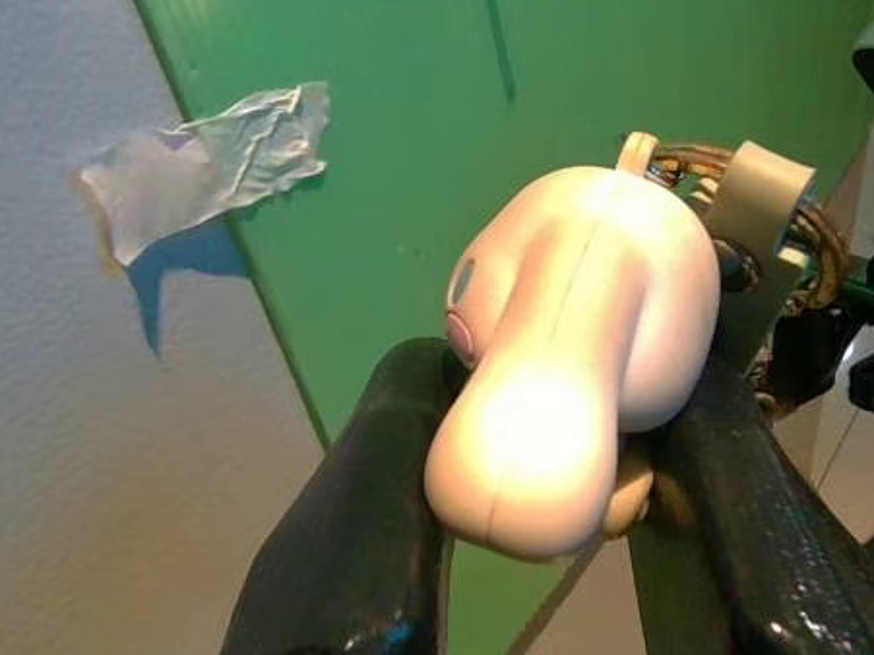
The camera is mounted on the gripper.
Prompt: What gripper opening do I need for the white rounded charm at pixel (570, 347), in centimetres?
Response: about 2.5 centimetres

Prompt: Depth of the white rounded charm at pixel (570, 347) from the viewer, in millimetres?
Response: about 68 millimetres

